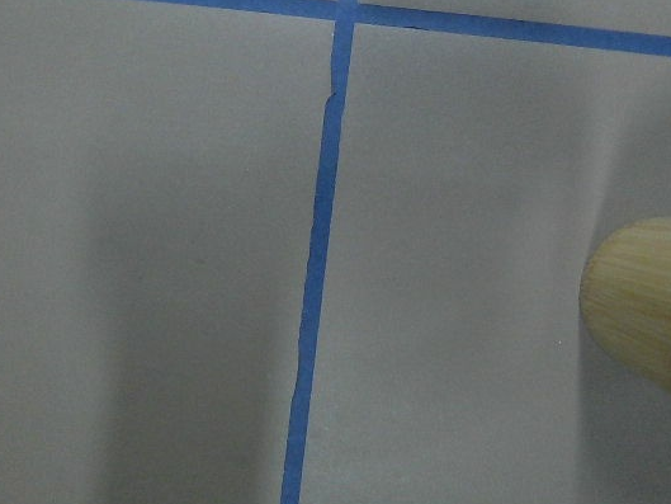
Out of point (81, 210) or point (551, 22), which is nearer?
point (551, 22)

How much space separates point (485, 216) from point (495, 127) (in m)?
0.047

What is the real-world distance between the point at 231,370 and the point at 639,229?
22.3 cm

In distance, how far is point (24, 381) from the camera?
12.95 inches

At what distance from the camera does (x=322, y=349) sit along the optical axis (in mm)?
320

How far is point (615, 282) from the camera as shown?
10.46 inches

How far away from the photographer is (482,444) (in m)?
0.319

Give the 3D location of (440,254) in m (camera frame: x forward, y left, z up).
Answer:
(0.312, -0.056, -0.001)

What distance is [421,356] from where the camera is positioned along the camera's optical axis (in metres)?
0.317

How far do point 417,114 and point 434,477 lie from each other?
7.74 inches

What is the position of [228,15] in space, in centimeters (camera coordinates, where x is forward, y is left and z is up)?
(30.7, 5.6, 12.4)

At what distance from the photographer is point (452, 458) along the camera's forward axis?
1.053ft

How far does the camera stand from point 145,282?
321 mm

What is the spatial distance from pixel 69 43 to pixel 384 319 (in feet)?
0.732

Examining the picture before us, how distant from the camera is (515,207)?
30.8 cm

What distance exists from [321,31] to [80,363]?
222 millimetres

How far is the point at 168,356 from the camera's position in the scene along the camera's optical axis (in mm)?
324

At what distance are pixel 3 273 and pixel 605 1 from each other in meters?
0.351

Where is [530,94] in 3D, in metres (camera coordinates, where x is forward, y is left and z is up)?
(0.302, -0.102, 0.082)
